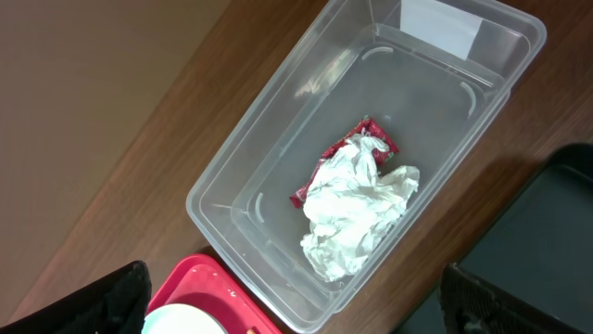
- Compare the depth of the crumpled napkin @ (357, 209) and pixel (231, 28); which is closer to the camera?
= crumpled napkin @ (357, 209)
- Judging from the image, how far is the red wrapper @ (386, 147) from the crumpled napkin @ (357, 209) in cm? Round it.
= 8
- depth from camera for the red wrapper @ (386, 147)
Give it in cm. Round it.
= 34
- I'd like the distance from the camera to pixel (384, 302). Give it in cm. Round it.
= 32
